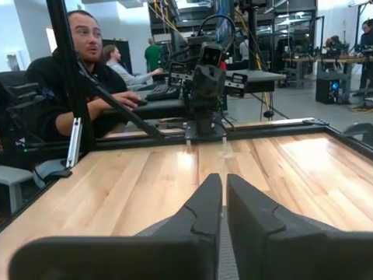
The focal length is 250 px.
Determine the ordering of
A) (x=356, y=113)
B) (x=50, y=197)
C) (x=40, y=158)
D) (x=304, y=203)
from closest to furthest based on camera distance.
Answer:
(x=304, y=203) < (x=50, y=197) < (x=40, y=158) < (x=356, y=113)

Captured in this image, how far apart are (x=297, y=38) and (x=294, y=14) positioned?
0.48 m

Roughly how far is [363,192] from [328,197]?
2.65 inches

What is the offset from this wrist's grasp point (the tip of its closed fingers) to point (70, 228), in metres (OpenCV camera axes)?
(-0.205, 0.126, 0.310)

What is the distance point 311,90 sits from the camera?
5529 mm

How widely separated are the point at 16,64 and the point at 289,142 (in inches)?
207.34

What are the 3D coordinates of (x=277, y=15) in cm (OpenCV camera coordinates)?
(185.8, -255.2, 503.5)

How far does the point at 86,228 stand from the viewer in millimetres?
413

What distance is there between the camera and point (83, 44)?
1.08 metres

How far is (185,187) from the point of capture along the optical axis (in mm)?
512

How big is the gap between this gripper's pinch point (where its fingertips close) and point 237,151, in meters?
0.58

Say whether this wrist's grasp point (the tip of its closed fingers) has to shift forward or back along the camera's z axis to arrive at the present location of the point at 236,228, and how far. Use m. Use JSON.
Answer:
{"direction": "back", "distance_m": 0.019}

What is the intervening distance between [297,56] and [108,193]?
554.8 cm

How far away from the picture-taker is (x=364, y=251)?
0.03 metres

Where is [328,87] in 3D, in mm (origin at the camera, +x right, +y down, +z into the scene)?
(2691, -994, 4599)

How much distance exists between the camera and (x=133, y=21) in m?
4.78

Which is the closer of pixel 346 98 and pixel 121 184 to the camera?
pixel 121 184

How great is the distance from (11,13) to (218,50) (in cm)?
532.3

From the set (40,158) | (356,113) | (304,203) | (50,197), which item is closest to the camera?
(304,203)

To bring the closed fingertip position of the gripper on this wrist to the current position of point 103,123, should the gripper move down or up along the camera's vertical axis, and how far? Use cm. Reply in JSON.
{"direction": "up", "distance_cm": 7.9}

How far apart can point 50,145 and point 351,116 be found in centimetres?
413.8

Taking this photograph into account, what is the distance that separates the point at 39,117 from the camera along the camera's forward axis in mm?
895

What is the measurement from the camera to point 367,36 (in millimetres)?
4351

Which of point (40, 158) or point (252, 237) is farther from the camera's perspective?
point (40, 158)

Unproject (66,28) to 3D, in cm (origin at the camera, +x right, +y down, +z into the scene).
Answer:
(-31.9, -29.7, 68.7)

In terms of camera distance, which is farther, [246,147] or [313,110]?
[313,110]

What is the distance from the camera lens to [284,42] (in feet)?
16.88
